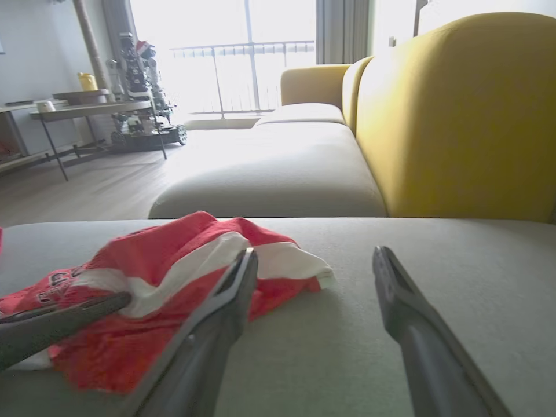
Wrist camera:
How far away does the garment at (170, 260) sit from the point where this was shot?
24 centimeters.
What's farther from the viewpoint: the surface at (191, 224) or the yellow backrest at (471, 116)?
The yellow backrest at (471, 116).
Compute the depth of the surface at (290, 33) in camera coordinates.
367 centimeters.
distance from camera to the surface at (63, 157)?
269 centimeters.
Looking at this photo, is the surface at (282, 150) or the surface at (434, 114) farther from where the picture was taken?
The surface at (282, 150).
Is the surface at (70, 206) nearer to the camera than the surface at (505, 187), or the other way round?
The surface at (505, 187).
